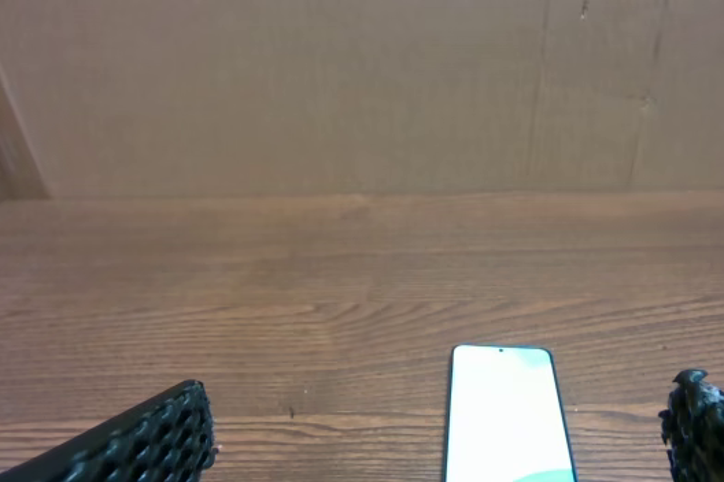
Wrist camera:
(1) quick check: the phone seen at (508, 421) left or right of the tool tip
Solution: right
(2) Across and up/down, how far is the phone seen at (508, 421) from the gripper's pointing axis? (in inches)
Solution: right by 2.1 inches and down by 6.0 inches
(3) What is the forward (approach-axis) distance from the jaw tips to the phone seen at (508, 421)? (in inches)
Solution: 5.3 inches
